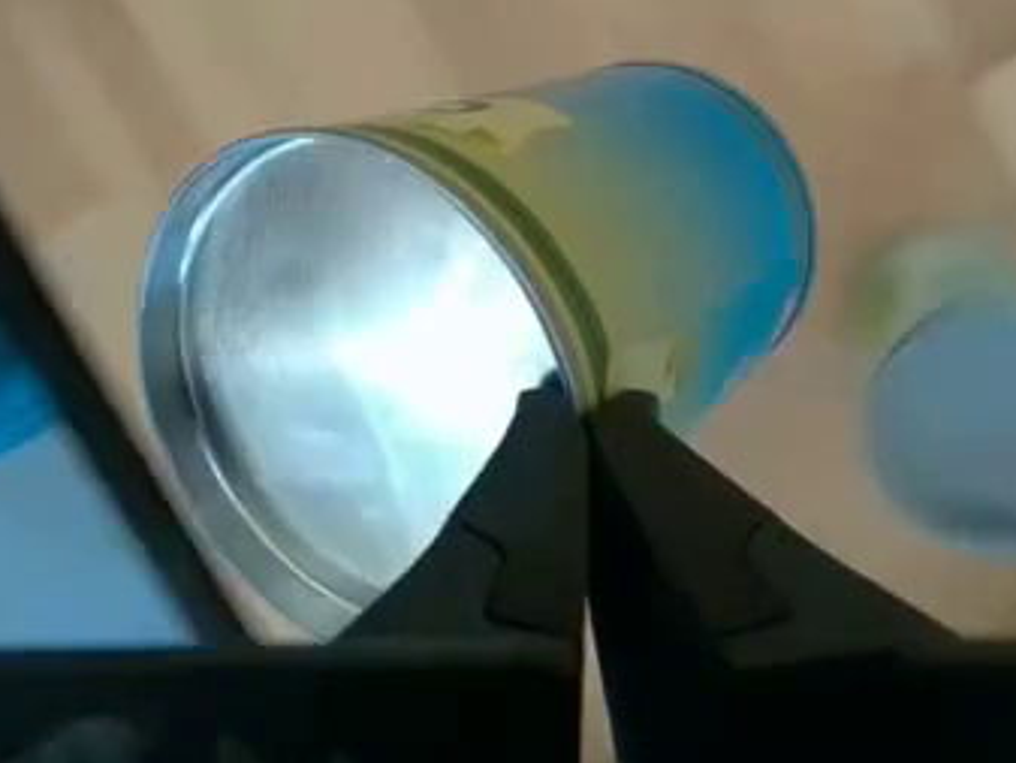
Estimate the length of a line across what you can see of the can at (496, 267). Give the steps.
Physical size ≈ 10.4 cm
Endpoints: (169, 454), (764, 115)
Size in the image = √((764 - 169)² + (454 - 115)²) = 685 px
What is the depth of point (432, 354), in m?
0.12
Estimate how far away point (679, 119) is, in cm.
14.0
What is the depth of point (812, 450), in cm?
32.4
